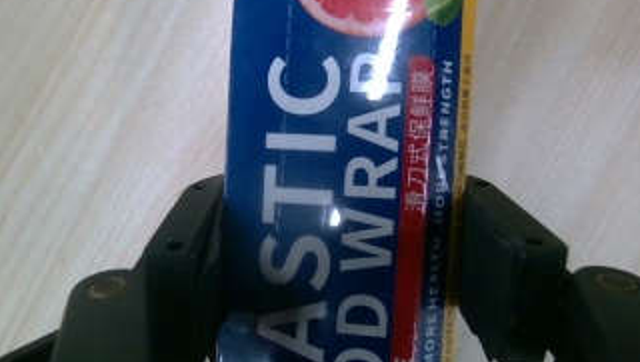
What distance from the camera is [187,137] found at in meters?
0.138

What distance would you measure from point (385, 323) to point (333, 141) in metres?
0.033

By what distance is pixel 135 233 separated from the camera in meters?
0.138

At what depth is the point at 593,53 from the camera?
155 mm

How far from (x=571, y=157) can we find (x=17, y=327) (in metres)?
0.197

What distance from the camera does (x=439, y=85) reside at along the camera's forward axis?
0.075m

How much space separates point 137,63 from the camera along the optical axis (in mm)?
133

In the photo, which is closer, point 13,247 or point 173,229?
point 173,229

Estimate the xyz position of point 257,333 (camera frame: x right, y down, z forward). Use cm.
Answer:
(-1.1, 2.7, 7.8)

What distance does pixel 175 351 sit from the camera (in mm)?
69

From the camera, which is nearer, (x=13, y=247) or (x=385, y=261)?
(x=385, y=261)

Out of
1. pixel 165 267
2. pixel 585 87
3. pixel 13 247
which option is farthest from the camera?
pixel 585 87

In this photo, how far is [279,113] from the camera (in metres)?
0.073

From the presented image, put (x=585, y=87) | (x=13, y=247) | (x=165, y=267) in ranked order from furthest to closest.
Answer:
(x=585, y=87), (x=13, y=247), (x=165, y=267)

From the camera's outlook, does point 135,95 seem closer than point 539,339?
No

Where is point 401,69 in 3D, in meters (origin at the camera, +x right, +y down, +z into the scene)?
(0.013, -0.019, 0.073)

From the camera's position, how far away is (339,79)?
0.073 m

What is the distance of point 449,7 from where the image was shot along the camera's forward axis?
0.073 meters

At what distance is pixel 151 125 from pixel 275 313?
8.6 centimetres

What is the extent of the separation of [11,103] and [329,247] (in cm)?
11.8

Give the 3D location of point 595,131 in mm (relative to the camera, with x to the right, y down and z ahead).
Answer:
(97, -18, 158)
